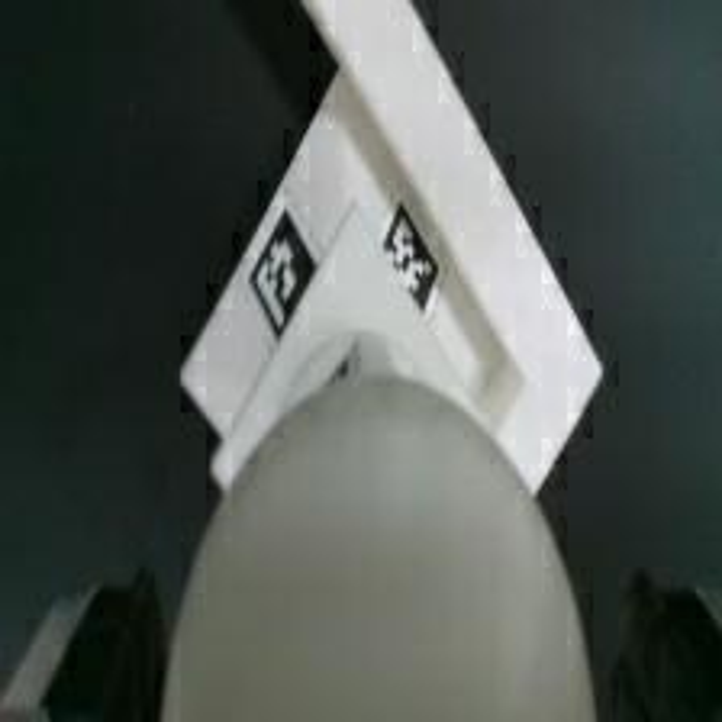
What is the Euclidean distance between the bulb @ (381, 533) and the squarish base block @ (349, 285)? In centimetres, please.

approx 6.7 cm

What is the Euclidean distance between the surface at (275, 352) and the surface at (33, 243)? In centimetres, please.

approx 10.8 cm

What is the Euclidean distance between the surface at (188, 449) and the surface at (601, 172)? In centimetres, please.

approx 17.1 cm

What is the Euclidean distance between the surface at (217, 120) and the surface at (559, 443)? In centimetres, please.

approx 13.8 cm

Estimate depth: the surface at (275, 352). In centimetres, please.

Roughly 13.4 cm.

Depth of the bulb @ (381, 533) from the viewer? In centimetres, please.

Roughly 7.0 cm.

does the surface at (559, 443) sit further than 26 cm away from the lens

no

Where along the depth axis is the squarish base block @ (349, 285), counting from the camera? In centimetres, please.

Roughly 13.2 cm from the viewpoint.

